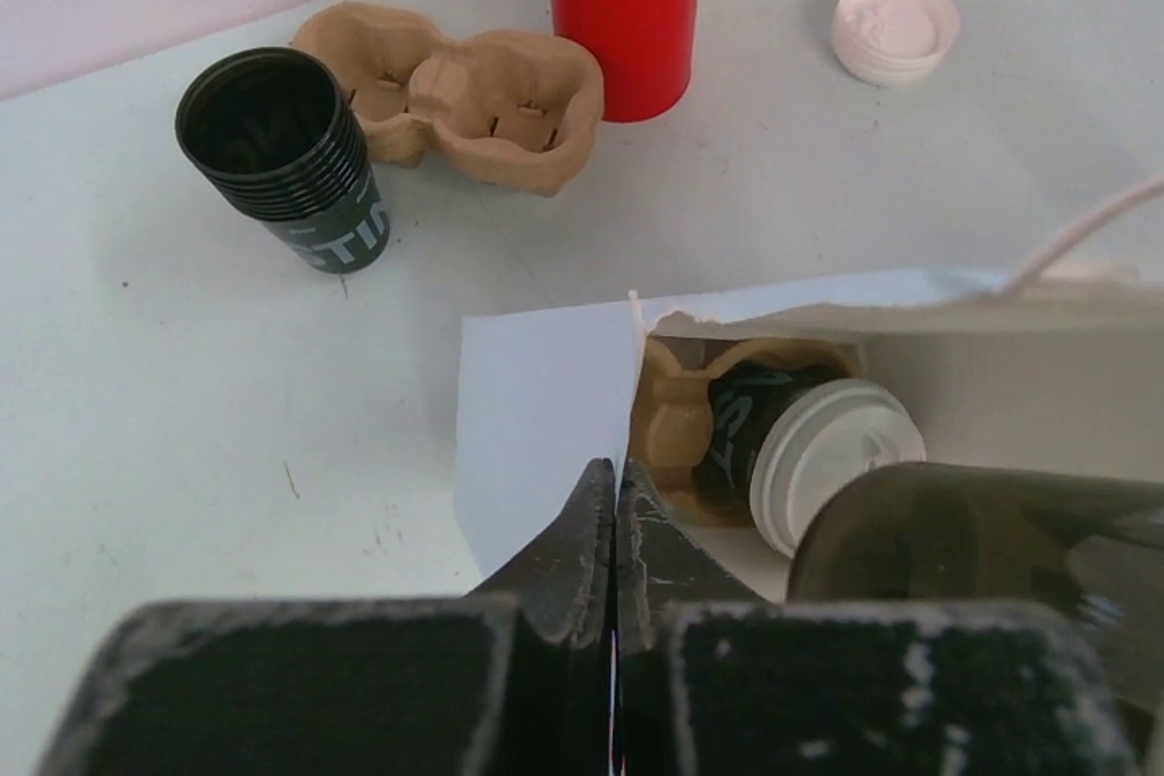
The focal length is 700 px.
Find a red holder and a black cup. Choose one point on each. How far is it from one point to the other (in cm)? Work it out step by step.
Red holder: at (647, 57), depth ≈ 47.8 cm
Black cup: at (270, 138), depth ≈ 42.9 cm
Difference across the image ≈ 24.7 cm
Depth difference = 47.8 - 42.9 = 4.9 cm
Total distance = sqrt(difference across the image^2 + depth difference^2) = sqrt(24.7^2 + 4.9^2) = 25.2 cm
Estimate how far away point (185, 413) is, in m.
0.455
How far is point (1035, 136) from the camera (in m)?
0.532
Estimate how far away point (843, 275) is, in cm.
48.6
